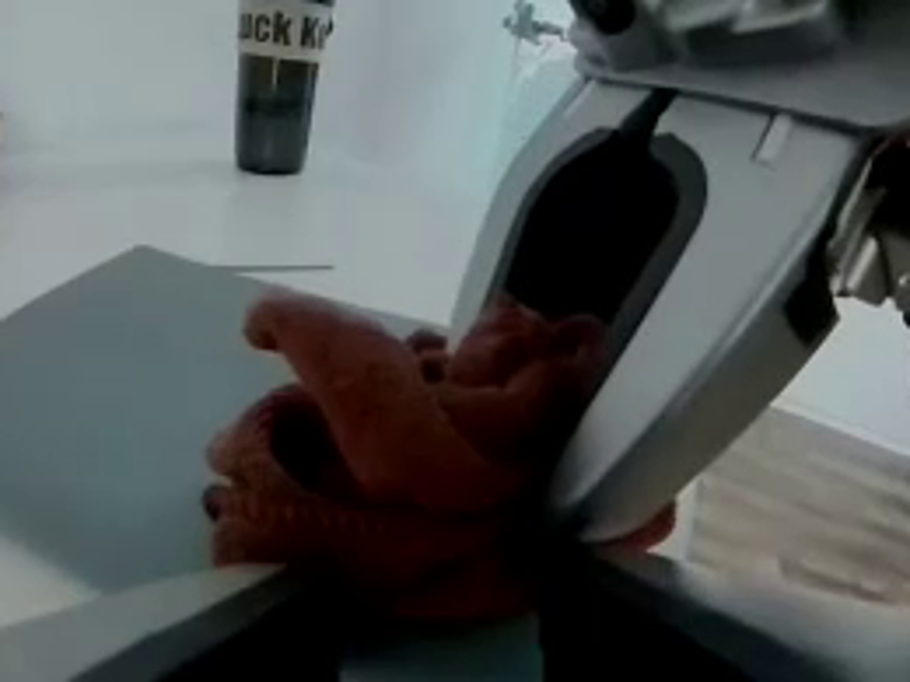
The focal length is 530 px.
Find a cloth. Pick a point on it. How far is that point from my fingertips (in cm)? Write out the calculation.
Where the fingertips would meet: pixel (458, 544), depth ≈ 11.0 cm
Cloth: pixel (400, 449), depth ≈ 9.2 cm
Forward = object depth - fingertip depth = 9.2 - 11.0 = -1.8 cm
Right of the fingertips ≈ -1.2 cm
Down from the fingertips ≈ -2.7 cm
Straight-line distance = √(forward² + right² + down²) = √((-1.8)² + (-1.2)² + (-2.7)²) = 3.5 cm
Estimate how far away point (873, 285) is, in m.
0.13
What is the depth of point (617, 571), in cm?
6.2
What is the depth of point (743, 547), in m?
1.31
